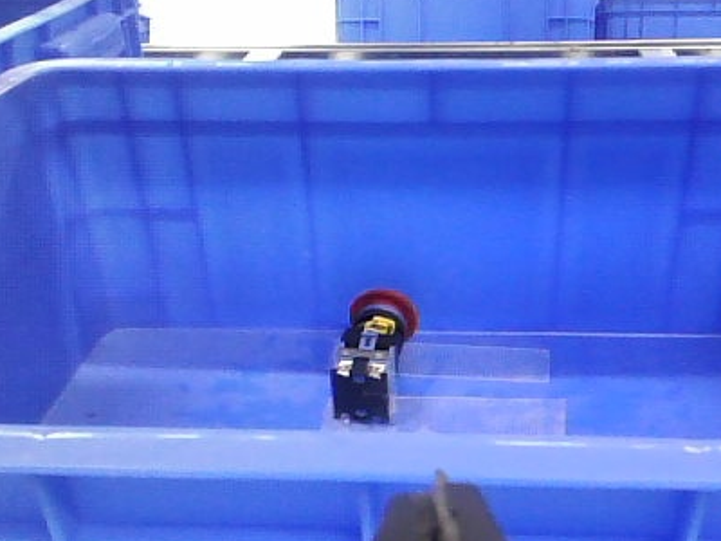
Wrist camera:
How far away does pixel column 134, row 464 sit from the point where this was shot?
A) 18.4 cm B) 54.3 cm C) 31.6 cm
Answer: A) 18.4 cm
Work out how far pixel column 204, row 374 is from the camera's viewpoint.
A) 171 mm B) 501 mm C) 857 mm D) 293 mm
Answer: B) 501 mm
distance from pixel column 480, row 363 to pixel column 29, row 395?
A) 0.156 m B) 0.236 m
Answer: B) 0.236 m
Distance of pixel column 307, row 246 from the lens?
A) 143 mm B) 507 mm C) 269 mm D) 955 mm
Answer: B) 507 mm
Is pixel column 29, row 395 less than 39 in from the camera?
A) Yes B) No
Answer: A) Yes
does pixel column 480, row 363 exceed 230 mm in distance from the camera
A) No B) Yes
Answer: B) Yes
